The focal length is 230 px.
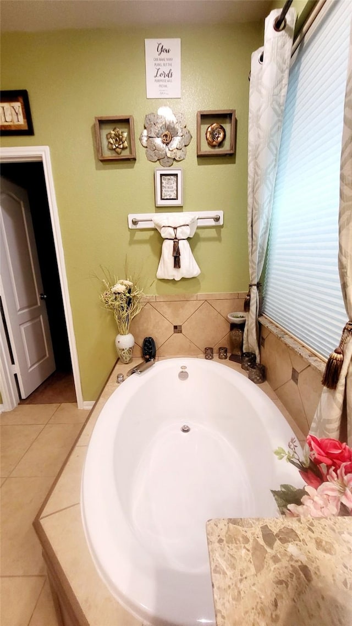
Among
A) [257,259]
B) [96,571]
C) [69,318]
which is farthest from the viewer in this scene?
[69,318]

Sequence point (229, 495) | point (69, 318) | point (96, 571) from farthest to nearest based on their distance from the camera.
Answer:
point (69, 318) → point (229, 495) → point (96, 571)

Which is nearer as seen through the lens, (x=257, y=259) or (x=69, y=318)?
(x=257, y=259)

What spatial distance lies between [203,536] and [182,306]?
4.07ft

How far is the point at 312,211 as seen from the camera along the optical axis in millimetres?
970

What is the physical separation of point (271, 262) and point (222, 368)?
744 millimetres

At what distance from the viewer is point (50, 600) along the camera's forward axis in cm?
88

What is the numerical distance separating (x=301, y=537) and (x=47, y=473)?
1.57 meters

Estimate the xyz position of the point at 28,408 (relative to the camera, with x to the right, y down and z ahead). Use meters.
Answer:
(-1.28, 0.83, 1.97)

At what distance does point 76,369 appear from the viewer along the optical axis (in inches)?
71.1

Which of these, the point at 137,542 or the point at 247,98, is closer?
the point at 137,542

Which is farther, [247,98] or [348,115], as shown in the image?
[247,98]

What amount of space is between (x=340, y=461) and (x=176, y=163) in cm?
167

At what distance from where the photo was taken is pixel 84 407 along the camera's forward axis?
191cm

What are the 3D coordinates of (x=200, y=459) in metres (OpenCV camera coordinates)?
(0.14, 0.83, 1.28)

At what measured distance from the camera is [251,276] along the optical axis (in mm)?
1443

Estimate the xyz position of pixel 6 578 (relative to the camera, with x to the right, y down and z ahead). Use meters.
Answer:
(-0.70, 1.10, 0.94)

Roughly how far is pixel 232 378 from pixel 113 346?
36.9 inches

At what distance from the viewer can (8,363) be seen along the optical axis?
6.39 feet

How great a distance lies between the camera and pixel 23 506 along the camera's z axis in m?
1.21

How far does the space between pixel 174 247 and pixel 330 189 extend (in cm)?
88

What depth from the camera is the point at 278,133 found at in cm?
114

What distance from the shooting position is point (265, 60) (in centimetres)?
108
